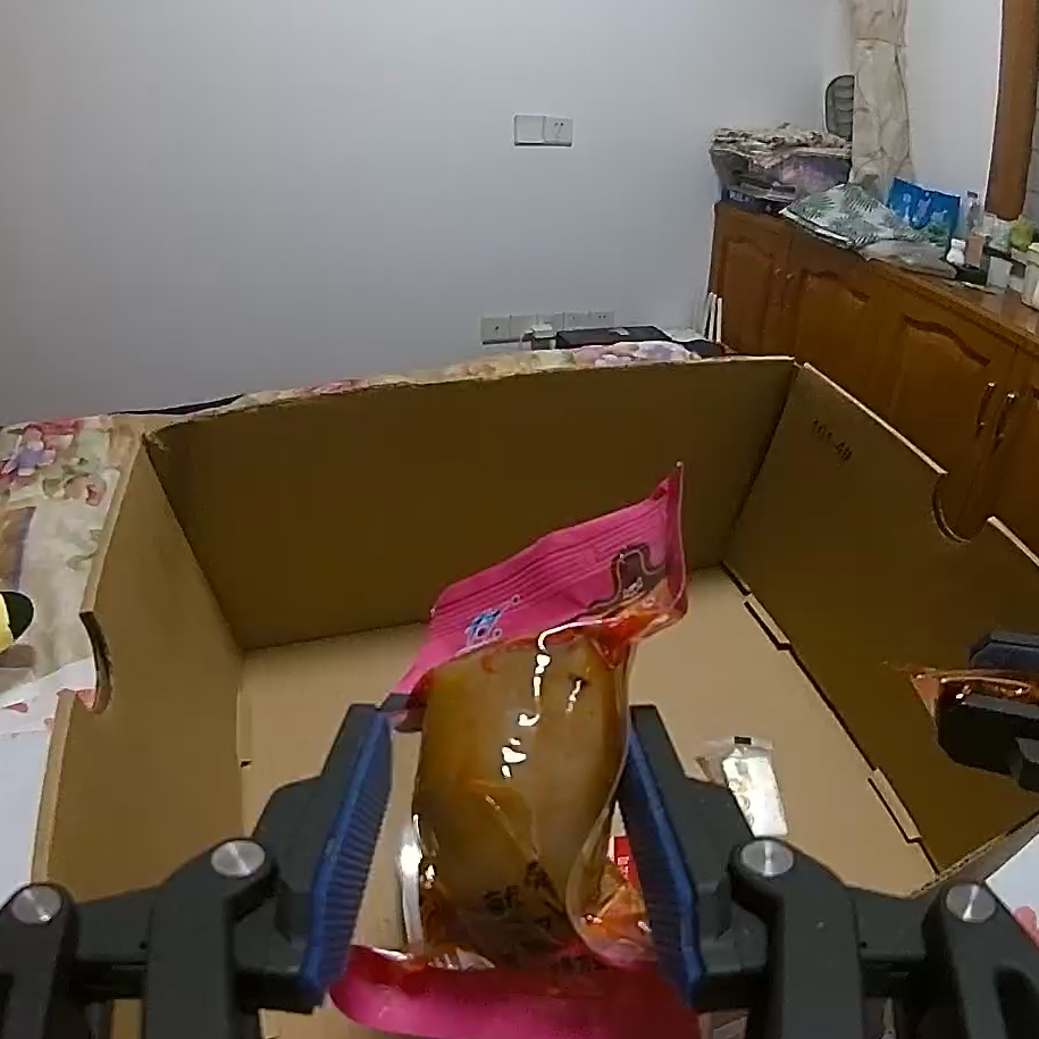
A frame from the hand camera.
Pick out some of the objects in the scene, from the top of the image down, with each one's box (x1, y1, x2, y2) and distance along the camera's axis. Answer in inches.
1. blue plastic package: [887, 179, 962, 248], 56.5 in
2. wooden cabinet: [710, 207, 796, 354], 74.0 in
3. wooden cabinet: [788, 236, 890, 404], 61.0 in
4. wooden cabinet: [865, 290, 1016, 503], 50.3 in
5. clear plastic food package: [413, 626, 628, 965], 4.0 in
6. white snack package: [697, 736, 788, 838], 10.3 in

